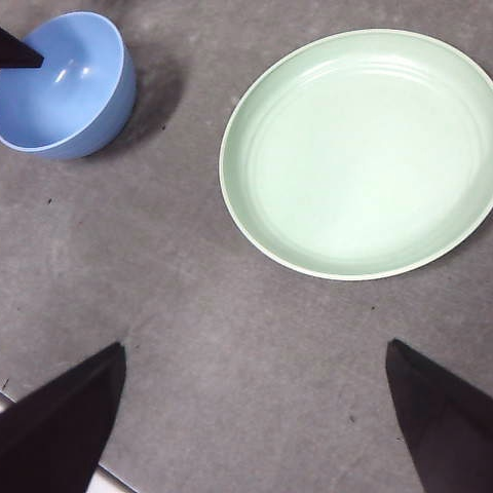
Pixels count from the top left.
Find the left/right offset of the green plate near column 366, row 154 relative to the tips of the gripper.
Options: right by 0.083 meters | left by 0.083 meters
Answer:
right by 0.083 meters
Looking down the gripper's axis, how far ahead of the tips is the blue bowl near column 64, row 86?
Options: 0.186 meters | 0.367 meters
Answer:
0.367 meters
Do I correct left or right to get aligned with the blue bowl?
Options: left | right
Answer:
left
What depth does the camera see the green plate at?
Options: 0.572 meters | 0.350 meters
Answer:
0.350 meters
